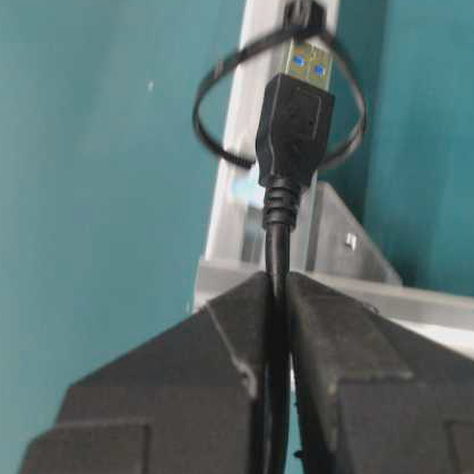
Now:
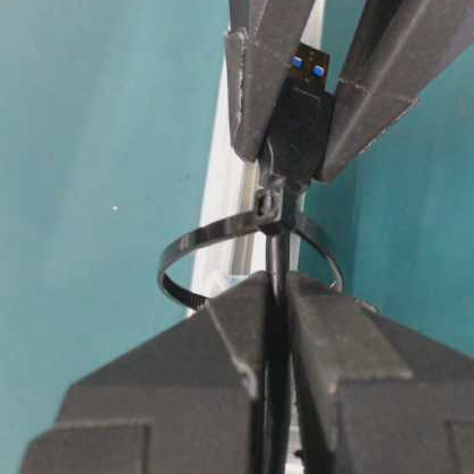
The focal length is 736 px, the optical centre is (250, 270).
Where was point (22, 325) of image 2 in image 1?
[64, 198]
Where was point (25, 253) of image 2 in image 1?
[67, 135]
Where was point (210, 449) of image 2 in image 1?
on the gripper
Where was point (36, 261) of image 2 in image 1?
[77, 142]
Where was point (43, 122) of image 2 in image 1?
[84, 18]
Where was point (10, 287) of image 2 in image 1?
[54, 165]
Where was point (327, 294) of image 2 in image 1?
on the gripper
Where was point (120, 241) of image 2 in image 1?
[155, 125]
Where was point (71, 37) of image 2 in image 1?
out of view
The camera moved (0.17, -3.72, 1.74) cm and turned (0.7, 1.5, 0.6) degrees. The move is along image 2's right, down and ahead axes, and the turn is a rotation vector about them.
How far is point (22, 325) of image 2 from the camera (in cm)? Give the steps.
Same point in image 1: (64, 198)
Lens distortion: small
Corrected for the turn = (64, 198) rotated by (-0.7, -1.5, -0.6) degrees = (43, 209)
Parallax in y = 209 − 325 = -116 px
Pixels from centre = 209 − 270 = -61 px
Depth = (focal length × move down − pixels from centre × move ahead) / parallax = (736 × (-3.72) − (-61) × 1.74) / (-116) = (-2737.92 − (-106.14)) / (-116) = -2631.78 / (-116) = 22.7 cm
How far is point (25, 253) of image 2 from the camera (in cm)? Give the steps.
Same point in image 1: (67, 135)
Lens distortion: small
Corrected for the turn = (67, 135) rotated by (-0.7, -1.5, -0.6) degrees = (45, 145)
Parallax in y = 145 − 253 = -108 px
Pixels from centre = 145 − 270 = -125 px
Depth = (focal length × move down − pixels from centre × move ahead) / parallax = (736 × (-3.72) − (-125) × 1.74) / (-108) = (-2737.92 − (-217.5)) / (-108) = -2520.42 / (-108) = 23.3 cm
